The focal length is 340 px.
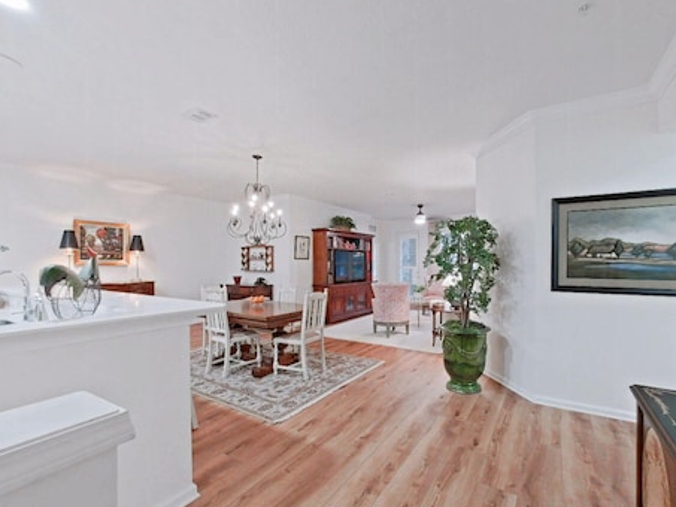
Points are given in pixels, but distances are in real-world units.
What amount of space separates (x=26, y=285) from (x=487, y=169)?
378 centimetres

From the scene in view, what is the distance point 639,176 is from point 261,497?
3342mm

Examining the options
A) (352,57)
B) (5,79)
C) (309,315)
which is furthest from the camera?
(309,315)

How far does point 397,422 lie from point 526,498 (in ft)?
3.49

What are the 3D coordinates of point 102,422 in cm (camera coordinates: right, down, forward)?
(-36, 27, 58)

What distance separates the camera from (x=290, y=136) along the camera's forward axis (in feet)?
11.6

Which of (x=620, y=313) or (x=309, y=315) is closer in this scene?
(x=620, y=313)

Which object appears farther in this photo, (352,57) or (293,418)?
(293,418)

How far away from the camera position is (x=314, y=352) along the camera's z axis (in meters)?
4.59

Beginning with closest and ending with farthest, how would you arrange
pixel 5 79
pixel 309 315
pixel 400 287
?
1. pixel 5 79
2. pixel 309 315
3. pixel 400 287

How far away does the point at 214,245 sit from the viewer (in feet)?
24.0

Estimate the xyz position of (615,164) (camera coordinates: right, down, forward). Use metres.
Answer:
(2.19, -0.69, 2.39)

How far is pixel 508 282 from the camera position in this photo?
3111 mm

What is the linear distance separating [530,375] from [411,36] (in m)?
2.81

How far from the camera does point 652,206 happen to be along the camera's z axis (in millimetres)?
2206

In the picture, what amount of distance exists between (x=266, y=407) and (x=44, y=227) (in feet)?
14.8

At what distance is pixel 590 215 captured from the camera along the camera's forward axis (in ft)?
8.10

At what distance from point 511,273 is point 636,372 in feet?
4.03

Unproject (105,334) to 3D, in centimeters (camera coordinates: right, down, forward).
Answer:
(-102, 37, 168)

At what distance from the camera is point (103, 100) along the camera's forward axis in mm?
3006

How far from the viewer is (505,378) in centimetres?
314

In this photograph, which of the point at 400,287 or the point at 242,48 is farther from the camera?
the point at 400,287

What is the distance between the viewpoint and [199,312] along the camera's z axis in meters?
1.97
